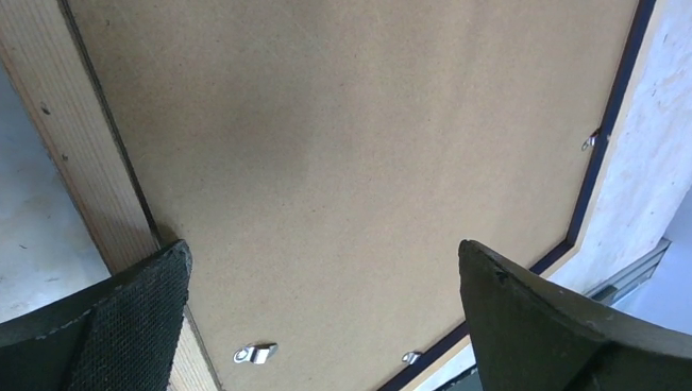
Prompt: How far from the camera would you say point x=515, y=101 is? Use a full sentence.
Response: Measured from the camera, point x=515, y=101 is 0.243 m away.

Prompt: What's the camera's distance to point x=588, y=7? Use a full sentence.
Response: From the viewpoint of this photo, point x=588, y=7 is 0.248 m away.

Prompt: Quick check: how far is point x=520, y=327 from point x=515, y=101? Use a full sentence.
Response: The 3D distance between point x=520, y=327 and point x=515, y=101 comes to 0.167 m.

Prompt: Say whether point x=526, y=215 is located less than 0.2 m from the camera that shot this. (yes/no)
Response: No

